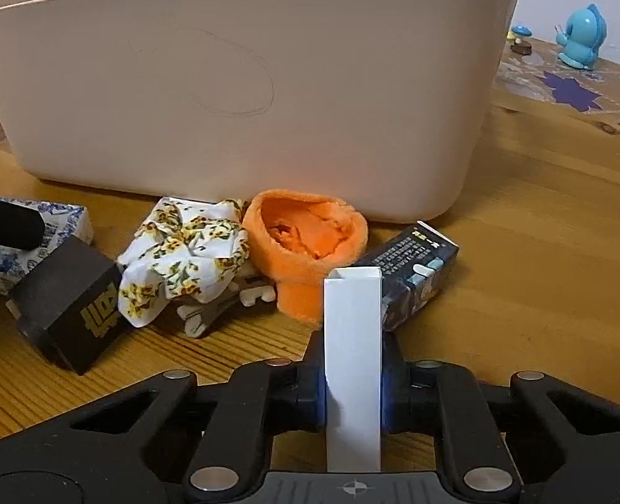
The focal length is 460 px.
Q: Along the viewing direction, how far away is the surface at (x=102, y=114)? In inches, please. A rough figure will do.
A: 8
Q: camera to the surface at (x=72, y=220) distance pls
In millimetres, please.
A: 201
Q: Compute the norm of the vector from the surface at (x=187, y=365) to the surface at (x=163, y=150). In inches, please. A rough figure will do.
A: 4
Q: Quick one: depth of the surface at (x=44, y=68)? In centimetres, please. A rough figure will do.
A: 18
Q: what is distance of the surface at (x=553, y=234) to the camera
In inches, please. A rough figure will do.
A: 9
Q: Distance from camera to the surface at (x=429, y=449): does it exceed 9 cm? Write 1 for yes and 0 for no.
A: 1
